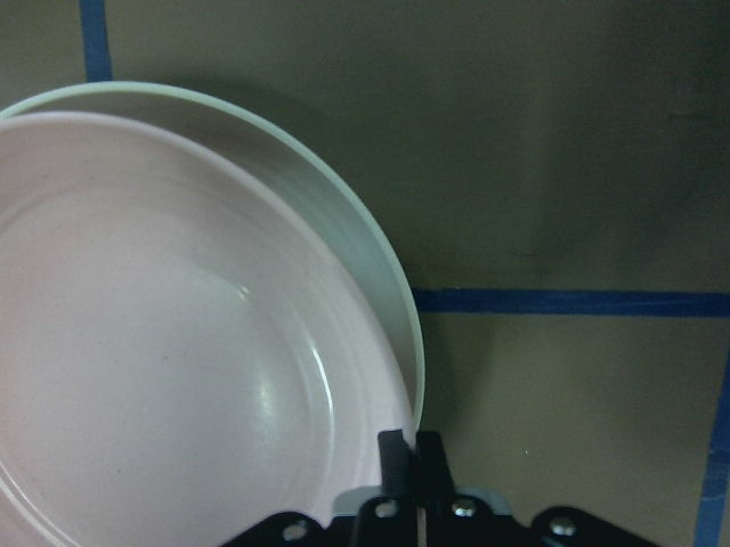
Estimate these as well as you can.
<question>distance from camera to the spot at pixel <99, 434>? A rough figure will do. Tell me briefly.</question>
<answer>Seen from the camera, the spot at pixel <99, 434> lies at a depth of 22 centimetres.</answer>
<question>distance from camera to the pink plate at <148, 342>? A rough figure will do. Tell me briefly.</question>
<answer>Seen from the camera, the pink plate at <148, 342> lies at a depth of 21 centimetres.</answer>
<question>distance from camera to the spot at pixel <387, 386>? A rough figure will do. Tell me briefly.</question>
<answer>Seen from the camera, the spot at pixel <387, 386> lies at a depth of 18 centimetres.</answer>
<question>distance from camera to the spot at pixel <634, 22>? A rough figure will do. Tell me briefly.</question>
<answer>Seen from the camera, the spot at pixel <634, 22> lies at a depth of 18 centimetres.</answer>
<question>distance from camera to the spot at pixel <611, 277>? A rough figure will do. Tell me briefly.</question>
<answer>Seen from the camera, the spot at pixel <611, 277> lies at a depth of 20 centimetres.</answer>
<question>distance from camera to the spot at pixel <657, 492>? A rough figure will do. Tell me briefly.</question>
<answer>Seen from the camera, the spot at pixel <657, 492> lies at a depth of 22 centimetres.</answer>
